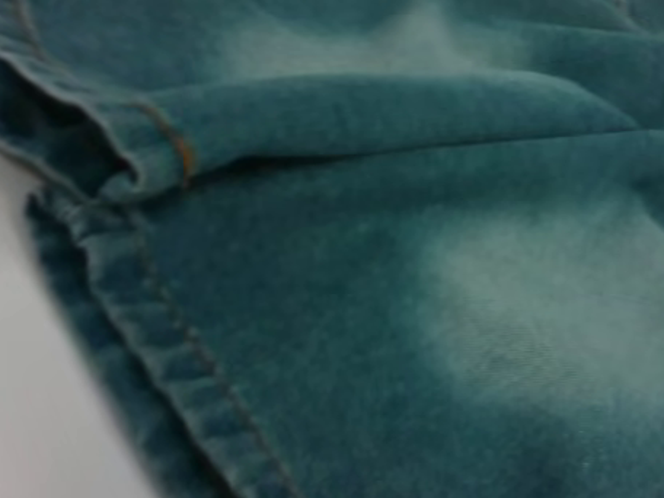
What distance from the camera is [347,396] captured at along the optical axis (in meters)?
0.235

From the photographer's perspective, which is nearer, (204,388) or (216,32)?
(204,388)

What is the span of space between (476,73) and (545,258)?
0.237ft

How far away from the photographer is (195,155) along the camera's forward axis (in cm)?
22.0

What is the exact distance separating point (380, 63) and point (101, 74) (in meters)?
0.127

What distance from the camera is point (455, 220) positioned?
11.96 inches

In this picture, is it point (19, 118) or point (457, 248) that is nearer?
point (19, 118)

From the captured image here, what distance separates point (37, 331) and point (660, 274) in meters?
0.244

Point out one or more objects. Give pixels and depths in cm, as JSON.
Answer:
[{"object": "leg hems", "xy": [181, 373], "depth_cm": 21.8}]

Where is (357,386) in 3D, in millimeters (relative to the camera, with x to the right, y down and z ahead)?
(7, 37, 239)

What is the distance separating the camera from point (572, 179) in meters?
0.338

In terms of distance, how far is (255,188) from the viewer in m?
0.255

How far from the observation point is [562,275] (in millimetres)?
320

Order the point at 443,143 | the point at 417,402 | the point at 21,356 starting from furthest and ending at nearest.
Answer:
the point at 443,143
the point at 417,402
the point at 21,356

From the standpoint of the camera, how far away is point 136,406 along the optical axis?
20.8cm

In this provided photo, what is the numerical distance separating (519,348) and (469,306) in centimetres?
2.1

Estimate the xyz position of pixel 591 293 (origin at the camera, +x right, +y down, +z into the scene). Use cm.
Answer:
(9.5, 1.6, 32.1)

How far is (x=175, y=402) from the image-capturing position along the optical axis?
0.696 feet
